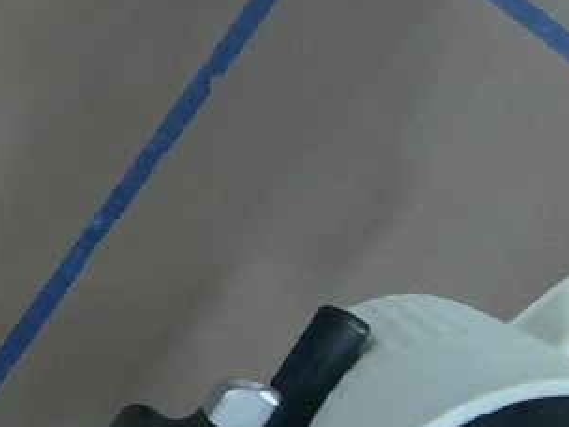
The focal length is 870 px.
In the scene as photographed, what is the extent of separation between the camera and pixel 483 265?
404 millimetres

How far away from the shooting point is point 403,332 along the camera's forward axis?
21.0 cm

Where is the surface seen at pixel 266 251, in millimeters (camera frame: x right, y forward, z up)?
(-8, 394, -17)

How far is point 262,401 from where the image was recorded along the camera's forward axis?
0.202 metres

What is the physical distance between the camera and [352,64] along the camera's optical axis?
38.5cm

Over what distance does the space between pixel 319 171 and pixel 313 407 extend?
0.651 ft

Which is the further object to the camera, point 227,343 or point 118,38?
point 227,343

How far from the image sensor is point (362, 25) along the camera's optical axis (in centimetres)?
38.3

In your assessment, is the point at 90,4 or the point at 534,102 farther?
the point at 534,102

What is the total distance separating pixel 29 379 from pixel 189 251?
0.095 meters

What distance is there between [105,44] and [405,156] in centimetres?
14.1

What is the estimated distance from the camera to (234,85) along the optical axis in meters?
0.381

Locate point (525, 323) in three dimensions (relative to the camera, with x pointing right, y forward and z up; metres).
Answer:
(0.068, 0.253, -0.031)

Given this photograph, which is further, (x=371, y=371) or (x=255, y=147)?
(x=255, y=147)

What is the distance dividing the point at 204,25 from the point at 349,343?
21.1cm

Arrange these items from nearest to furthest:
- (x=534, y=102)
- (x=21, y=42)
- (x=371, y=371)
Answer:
(x=371, y=371) → (x=21, y=42) → (x=534, y=102)

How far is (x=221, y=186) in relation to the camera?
38.8 centimetres

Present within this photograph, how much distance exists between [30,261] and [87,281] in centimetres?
2.7

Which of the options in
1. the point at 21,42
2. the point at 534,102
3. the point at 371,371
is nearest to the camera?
the point at 371,371

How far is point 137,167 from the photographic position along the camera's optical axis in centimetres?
38.3

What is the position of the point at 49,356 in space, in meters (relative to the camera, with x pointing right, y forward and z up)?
(-0.107, 0.392, -0.065)

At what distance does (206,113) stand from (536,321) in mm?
184

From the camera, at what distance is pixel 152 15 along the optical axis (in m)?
0.374
